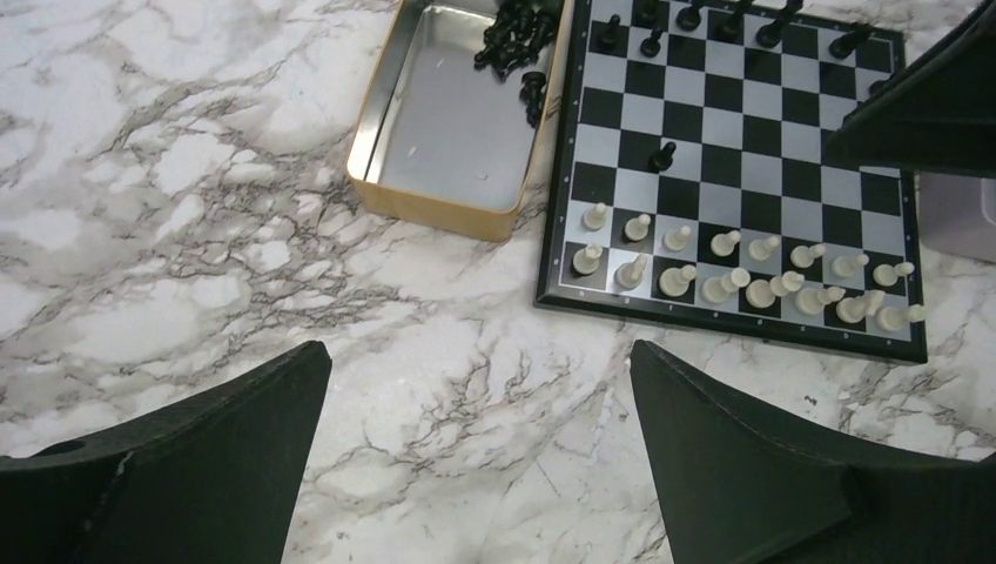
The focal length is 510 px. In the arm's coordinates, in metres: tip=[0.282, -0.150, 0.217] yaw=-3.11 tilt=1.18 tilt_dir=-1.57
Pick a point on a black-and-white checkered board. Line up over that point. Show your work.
Black-and-white checkered board: pixel (748, 102)
Spot straight below the gripper: (469, 406)
Error right in the image ~ 0.215 m
Error up in the image ~ 0.230 m
Image right, in the arm's axes = (cos(yaw), sin(yaw)) = (cos(-3.11), sin(-3.11)) = (-1.000, -0.032)
Image up, in the arm's axes = (-sin(yaw), cos(yaw)) = (0.032, -1.000)
Move = error right * image right + error up * image up = 0.215 * (-1.000, -0.032) + 0.230 * (0.032, -1.000) = (-0.208, -0.237) m
Goal = tip + move = (0.282, -0.150) + (-0.208, -0.237) = (0.074, -0.387) m
Distance to move = sqrt((-0.208)**2 + (-0.237)**2) = 0.315 m
Lined up before moving (within 0.02 m)? 0.315 >= 0.02, so no
